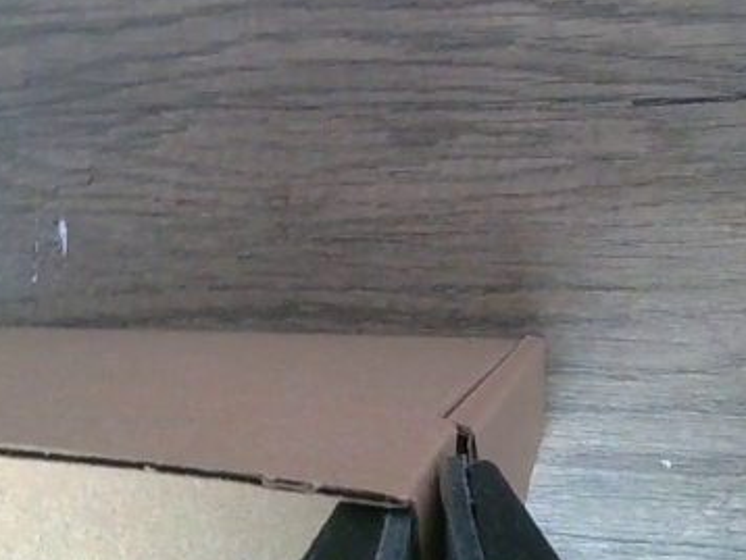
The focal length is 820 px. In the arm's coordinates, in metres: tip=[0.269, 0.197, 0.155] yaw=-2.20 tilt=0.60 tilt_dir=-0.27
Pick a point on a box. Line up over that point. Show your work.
Box: at (119, 479)
Going straight down, the gripper lands at: (428, 511)
Error right in the picture ≈ -0.038 m
Error up in the picture ≈ 0.002 m
Picture right, in the arm's axes = (cos(yaw), sin(yaw)) = (cos(-2.20), sin(-2.20)) = (-0.589, -0.808)
Picture up, in the arm's axes = (-sin(yaw), cos(yaw)) = (0.808, -0.589)
Move = error right × picture right + error up × picture up = -0.038 × (-0.589, -0.808) + 0.002 × (0.808, -0.589) = (0.024, 0.030) m
Target = tip + move = (0.269, 0.197) + (0.024, 0.030) = (0.293, 0.227) m
Length of the move = √(0.024² + 0.030²) = 0.038 m
Lined up before moving (within 0.02 m)? 0.038 ≥ 0.02, so no
